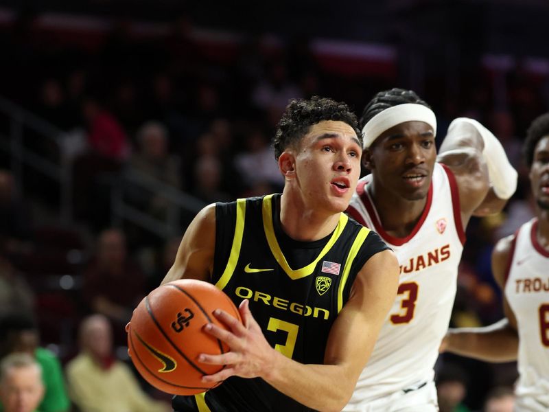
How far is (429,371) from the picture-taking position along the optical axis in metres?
7.98

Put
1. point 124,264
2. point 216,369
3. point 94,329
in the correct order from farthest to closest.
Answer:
point 124,264 → point 94,329 → point 216,369

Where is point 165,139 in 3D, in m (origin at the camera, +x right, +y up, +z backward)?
(-1.21, 0.73, -19.12)

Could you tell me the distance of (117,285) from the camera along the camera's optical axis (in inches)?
617

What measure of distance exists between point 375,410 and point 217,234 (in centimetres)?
149

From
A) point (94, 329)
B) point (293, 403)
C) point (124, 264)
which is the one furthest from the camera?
point (124, 264)

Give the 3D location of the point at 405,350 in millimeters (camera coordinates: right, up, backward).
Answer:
(585, -647, -7759)

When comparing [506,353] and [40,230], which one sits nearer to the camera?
[506,353]

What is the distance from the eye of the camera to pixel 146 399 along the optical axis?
46.8ft

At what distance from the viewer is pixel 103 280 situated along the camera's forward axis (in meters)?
15.7

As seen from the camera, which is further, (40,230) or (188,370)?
(40,230)

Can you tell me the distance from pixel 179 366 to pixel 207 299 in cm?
24

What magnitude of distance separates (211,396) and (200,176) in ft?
39.1

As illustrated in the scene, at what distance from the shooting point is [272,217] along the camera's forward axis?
671cm

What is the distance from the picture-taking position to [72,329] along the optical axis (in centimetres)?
1528

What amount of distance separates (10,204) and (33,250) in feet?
2.16

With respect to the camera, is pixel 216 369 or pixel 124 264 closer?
pixel 216 369

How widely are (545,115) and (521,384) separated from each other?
149 centimetres

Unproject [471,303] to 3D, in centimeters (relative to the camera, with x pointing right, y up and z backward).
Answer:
(193, -96, -1693)

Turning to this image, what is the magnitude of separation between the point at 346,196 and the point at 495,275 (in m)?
3.46

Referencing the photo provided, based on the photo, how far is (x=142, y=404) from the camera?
46.0ft

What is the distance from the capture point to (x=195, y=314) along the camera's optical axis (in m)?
5.49

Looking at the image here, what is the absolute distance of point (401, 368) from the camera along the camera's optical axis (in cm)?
774
